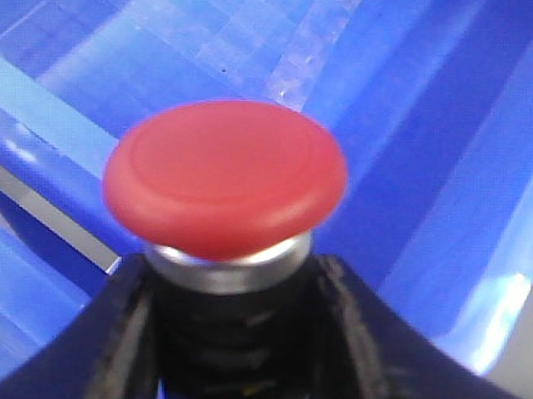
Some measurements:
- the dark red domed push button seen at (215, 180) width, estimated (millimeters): 38
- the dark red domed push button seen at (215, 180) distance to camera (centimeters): 9.1
